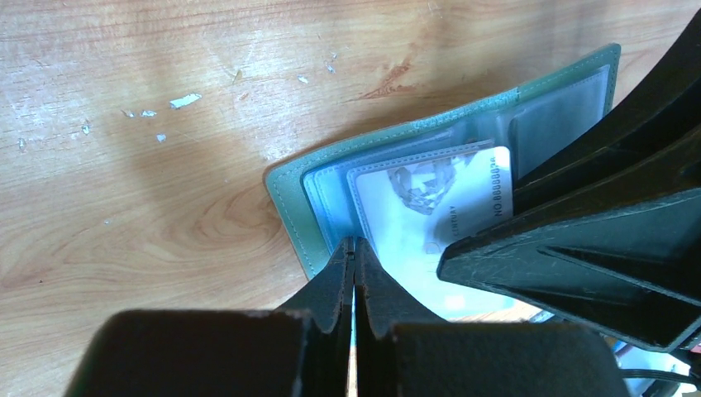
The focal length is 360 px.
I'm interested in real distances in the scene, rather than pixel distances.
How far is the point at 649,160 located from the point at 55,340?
19.4 cm

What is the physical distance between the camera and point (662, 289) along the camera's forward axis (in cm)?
11.1

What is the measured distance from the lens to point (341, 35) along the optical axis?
0.122 m

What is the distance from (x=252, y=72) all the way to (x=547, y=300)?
0.425 ft

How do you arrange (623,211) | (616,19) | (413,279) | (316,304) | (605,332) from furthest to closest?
(616,19), (413,279), (605,332), (623,211), (316,304)

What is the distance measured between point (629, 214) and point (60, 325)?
17.9 centimetres

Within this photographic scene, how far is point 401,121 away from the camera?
14.8 cm

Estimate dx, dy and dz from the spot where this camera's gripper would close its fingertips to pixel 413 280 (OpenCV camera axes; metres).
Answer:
(0.026, 0.017, 0.005)

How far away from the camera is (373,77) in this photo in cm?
13.4

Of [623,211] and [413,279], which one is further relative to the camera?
[413,279]

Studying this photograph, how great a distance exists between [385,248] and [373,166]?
35 mm

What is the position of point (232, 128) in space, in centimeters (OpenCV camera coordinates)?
(-4.1, -2.4, 11.6)

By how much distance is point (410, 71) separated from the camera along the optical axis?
0.141 meters

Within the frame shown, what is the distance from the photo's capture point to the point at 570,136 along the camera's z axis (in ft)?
0.485

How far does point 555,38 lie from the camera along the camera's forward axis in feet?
0.570

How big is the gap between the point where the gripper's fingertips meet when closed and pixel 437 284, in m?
0.041

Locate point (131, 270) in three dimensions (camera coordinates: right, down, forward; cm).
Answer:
(-7.5, 2.3, 11.8)

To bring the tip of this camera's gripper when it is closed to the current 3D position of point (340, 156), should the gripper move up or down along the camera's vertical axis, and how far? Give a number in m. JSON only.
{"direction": "up", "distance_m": 0.035}

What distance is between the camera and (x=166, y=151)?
109mm

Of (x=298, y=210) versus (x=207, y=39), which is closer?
(x=207, y=39)

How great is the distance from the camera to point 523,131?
0.139m

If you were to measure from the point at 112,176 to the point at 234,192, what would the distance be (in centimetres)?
3.6

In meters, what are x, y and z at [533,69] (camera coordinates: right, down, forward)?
(0.087, -0.065, 0.174)

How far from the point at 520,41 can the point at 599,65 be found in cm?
3.6

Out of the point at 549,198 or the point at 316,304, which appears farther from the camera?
the point at 549,198

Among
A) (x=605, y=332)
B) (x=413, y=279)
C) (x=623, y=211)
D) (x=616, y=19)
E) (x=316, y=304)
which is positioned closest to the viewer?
(x=316, y=304)

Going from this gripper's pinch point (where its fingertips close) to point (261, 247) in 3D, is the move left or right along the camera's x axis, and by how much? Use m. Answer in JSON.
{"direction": "left", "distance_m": 0.036}
